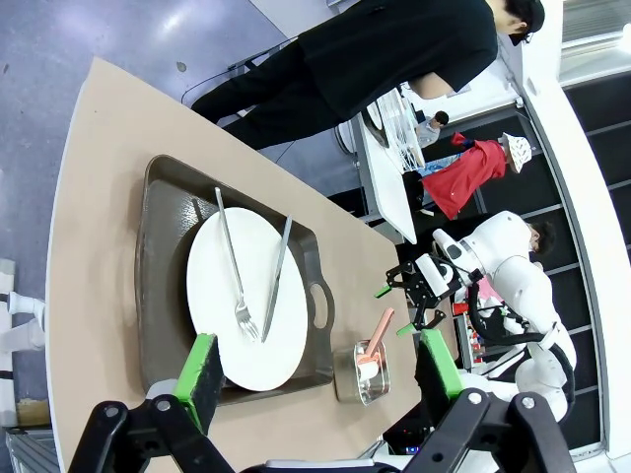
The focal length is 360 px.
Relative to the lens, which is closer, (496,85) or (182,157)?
(182,157)

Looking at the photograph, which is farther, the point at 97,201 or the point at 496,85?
the point at 496,85

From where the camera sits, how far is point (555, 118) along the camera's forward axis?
3645 millimetres

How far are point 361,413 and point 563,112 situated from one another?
4672 mm

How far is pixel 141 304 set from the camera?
33.7 centimetres

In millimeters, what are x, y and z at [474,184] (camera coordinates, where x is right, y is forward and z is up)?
(989, 2048, 354)

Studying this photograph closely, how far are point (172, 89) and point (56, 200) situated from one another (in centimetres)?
169.2

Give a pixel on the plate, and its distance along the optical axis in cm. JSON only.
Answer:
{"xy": [246, 295], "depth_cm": 48.8}

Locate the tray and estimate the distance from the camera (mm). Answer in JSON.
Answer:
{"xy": [163, 287], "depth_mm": 376}

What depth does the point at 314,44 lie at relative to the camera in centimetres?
108.0

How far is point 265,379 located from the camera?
453mm

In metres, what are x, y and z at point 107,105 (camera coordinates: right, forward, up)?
(-0.247, 0.358, 0.163)

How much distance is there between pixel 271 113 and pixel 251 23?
2.150 metres

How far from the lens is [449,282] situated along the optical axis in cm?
61.8

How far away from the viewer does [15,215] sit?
0.884 m

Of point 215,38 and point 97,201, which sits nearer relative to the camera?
point 97,201

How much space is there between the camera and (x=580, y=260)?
3.389 meters

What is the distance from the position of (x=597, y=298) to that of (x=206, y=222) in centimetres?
434.0

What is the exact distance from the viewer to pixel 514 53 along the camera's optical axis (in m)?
3.454
